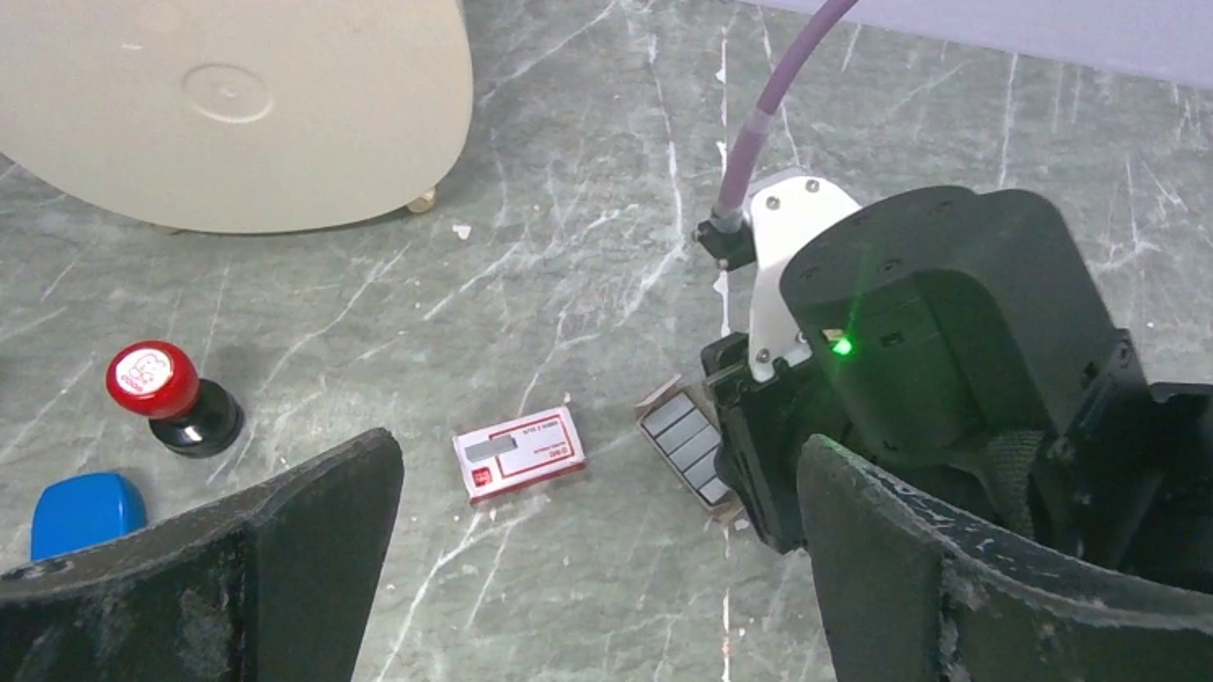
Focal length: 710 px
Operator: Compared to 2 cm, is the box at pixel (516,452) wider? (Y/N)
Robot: Y
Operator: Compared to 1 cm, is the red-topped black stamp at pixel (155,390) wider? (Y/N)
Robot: Y
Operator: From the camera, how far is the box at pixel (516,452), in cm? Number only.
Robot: 39.8
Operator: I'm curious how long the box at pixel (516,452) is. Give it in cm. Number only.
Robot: 6.6
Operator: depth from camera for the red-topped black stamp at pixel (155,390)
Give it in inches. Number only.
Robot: 12.7
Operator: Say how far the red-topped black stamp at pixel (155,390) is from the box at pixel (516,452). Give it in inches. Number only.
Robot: 7.0
